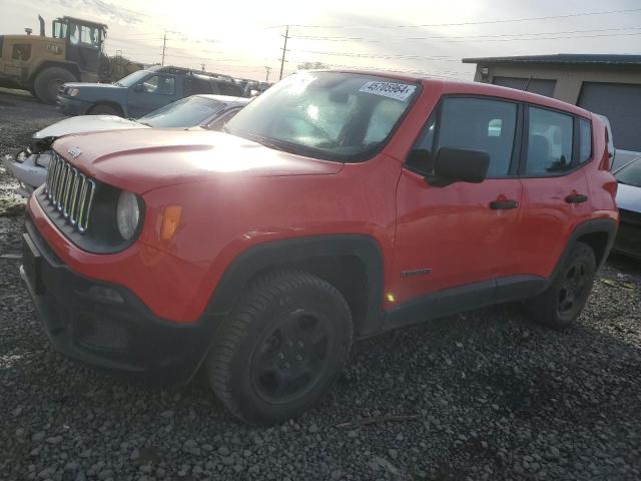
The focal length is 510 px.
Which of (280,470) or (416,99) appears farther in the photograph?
(416,99)

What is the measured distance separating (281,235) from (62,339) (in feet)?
3.47

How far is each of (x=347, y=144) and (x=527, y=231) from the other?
151 cm

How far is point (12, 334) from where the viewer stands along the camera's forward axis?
3.00m

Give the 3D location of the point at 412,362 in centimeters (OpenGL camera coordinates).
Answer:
(61, -82, -340)

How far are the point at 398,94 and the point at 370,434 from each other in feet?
6.09

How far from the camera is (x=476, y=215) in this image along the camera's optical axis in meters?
3.01

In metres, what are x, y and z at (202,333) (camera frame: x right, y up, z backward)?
(-0.50, -0.39, -2.13)

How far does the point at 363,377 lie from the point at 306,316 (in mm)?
868

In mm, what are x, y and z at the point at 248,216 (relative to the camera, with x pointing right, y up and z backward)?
(-299, 98, -2115)

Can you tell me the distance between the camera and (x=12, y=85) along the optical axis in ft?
57.9

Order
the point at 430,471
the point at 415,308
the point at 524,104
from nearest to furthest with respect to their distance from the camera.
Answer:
the point at 430,471 < the point at 415,308 < the point at 524,104

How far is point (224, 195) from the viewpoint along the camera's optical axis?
209 centimetres

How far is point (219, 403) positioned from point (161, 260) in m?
1.01

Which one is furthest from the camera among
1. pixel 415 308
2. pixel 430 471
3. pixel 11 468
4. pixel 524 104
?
pixel 524 104

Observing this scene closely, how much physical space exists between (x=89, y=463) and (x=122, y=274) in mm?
839

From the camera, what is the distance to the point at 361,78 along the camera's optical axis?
10.4ft

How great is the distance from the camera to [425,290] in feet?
9.61

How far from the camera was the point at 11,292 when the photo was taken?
3.53m

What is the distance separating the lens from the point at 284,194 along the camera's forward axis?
7.35ft

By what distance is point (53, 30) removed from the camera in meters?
18.8

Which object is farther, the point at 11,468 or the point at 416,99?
the point at 416,99

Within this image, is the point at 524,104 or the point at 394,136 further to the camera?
the point at 524,104
